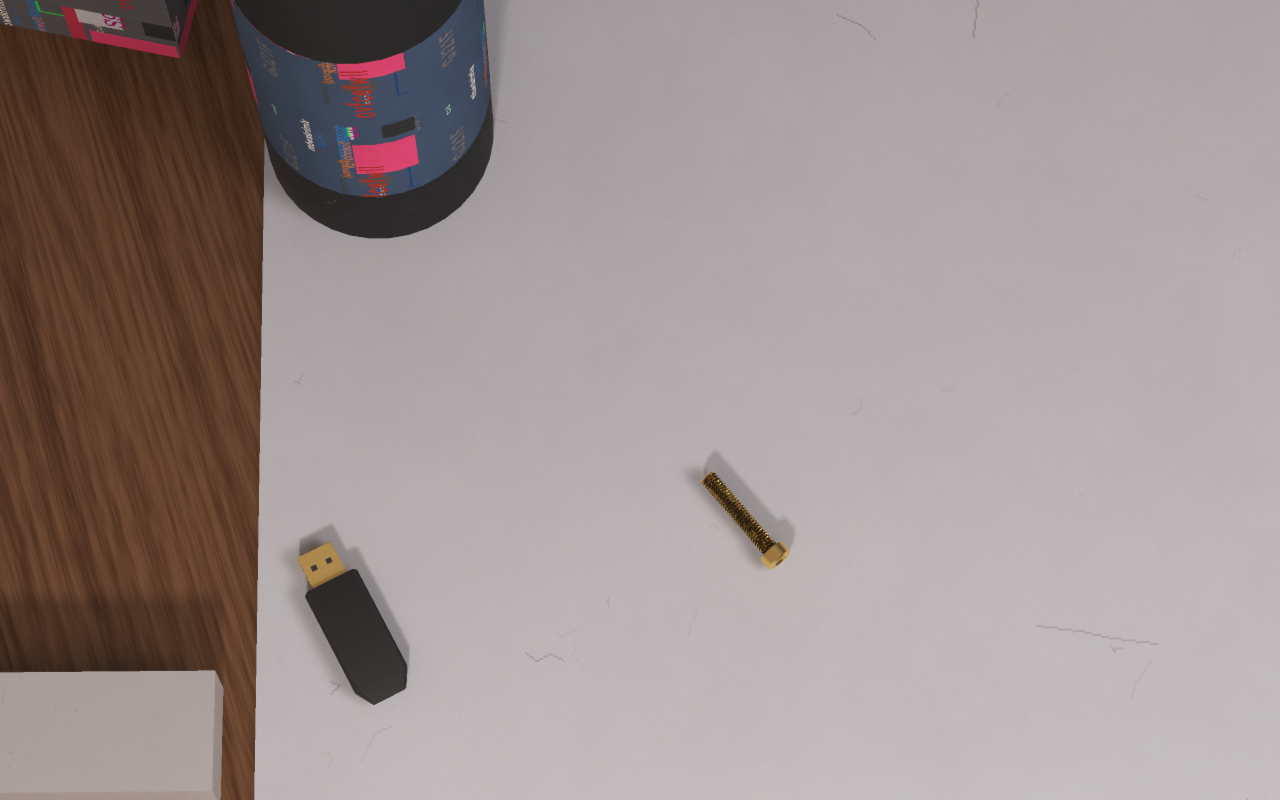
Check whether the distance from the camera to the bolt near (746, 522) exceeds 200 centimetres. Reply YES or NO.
NO.
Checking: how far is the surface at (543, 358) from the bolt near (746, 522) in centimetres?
8.8 centimetres.
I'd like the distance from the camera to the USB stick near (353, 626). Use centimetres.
114.0 centimetres.
